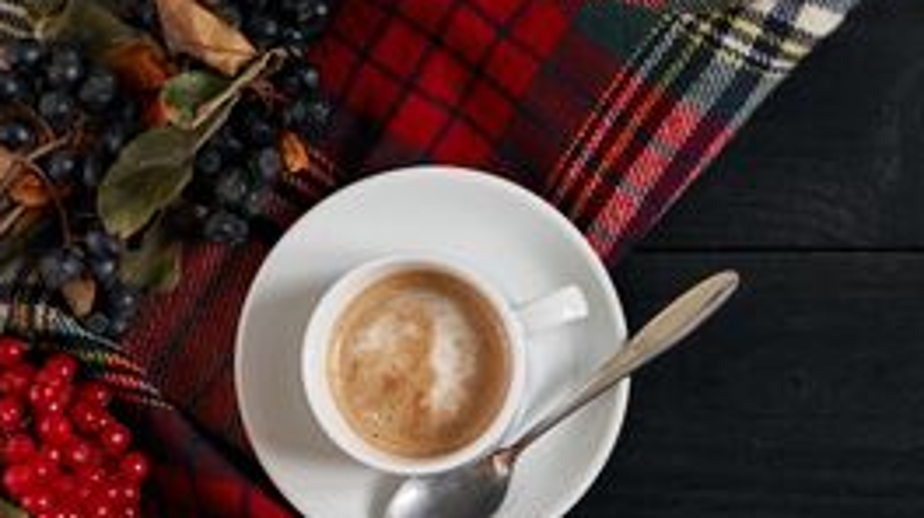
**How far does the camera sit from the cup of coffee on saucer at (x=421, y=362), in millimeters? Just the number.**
1196

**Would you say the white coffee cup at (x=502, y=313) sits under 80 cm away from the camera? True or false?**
false

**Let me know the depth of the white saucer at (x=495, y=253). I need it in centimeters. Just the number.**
120.5

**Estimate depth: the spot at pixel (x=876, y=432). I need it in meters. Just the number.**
1.239

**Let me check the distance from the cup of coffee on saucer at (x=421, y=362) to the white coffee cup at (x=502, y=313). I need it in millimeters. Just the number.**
36

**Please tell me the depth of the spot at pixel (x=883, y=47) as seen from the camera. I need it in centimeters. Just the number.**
123.5

